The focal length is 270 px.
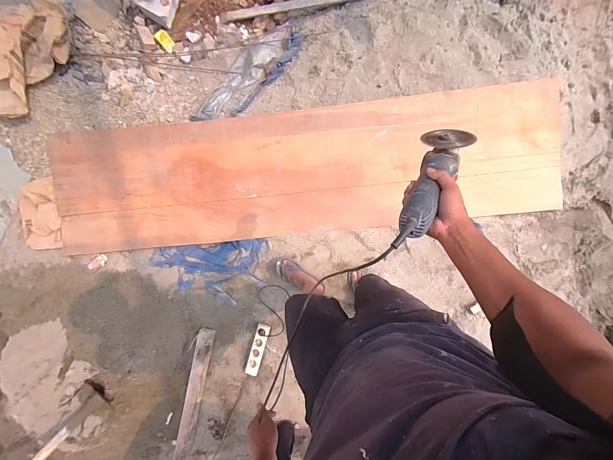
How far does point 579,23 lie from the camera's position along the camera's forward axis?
159.3 centimetres

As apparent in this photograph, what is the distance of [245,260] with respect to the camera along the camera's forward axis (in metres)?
1.342

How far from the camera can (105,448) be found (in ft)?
4.029

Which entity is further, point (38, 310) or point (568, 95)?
point (568, 95)

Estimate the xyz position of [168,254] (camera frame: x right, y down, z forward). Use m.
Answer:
(-0.686, 0.120, 1.351)

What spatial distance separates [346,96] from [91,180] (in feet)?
4.318

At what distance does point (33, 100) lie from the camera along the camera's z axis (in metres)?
1.301

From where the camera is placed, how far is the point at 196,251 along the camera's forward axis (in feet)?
4.403

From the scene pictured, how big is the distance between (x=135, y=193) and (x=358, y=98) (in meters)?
1.187

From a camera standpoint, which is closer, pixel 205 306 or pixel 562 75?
pixel 205 306

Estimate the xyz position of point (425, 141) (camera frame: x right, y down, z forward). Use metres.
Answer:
(0.249, -0.184, 0.569)

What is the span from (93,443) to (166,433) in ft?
0.936

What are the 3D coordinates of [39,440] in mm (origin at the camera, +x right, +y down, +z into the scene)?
(-1105, 872, 1130)

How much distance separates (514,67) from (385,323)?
1.543 meters

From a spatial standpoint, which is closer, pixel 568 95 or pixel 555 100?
pixel 555 100

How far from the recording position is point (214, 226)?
1356 mm

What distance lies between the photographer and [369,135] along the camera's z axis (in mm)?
1295

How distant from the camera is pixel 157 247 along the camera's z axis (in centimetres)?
135.5

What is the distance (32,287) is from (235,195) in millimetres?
1008

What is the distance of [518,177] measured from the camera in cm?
133.4

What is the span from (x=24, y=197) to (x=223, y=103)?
1.047 m
